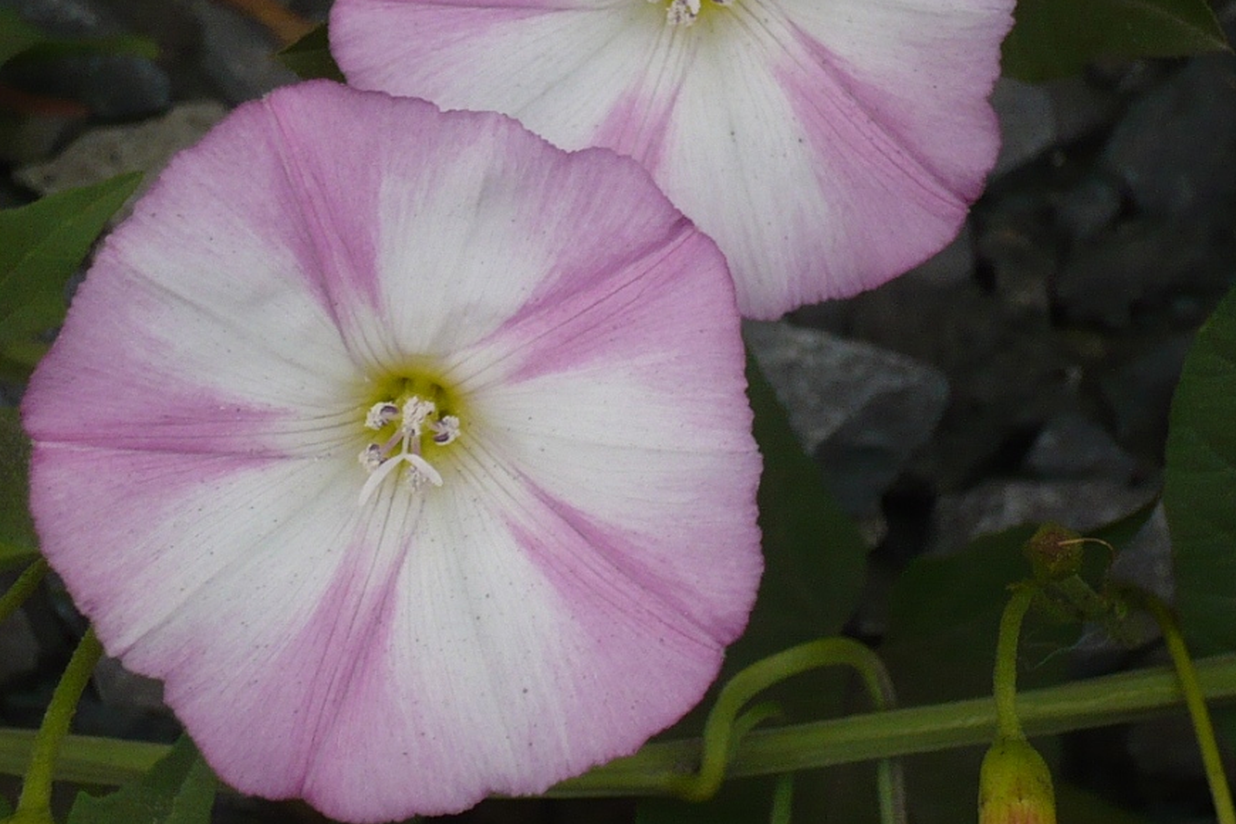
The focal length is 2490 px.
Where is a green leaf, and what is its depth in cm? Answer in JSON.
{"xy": [958, 668], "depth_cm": 9.4}
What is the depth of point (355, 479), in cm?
8.2
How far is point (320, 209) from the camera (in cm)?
7.7
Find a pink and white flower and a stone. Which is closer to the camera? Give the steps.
Pink and white flower: pixel (404, 451), depth ≈ 8.1 cm
Stone: pixel (1033, 507), depth ≈ 10.6 cm
Compare the depths: 8.1 < 10.6
Closer: pink and white flower
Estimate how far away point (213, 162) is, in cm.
7.7
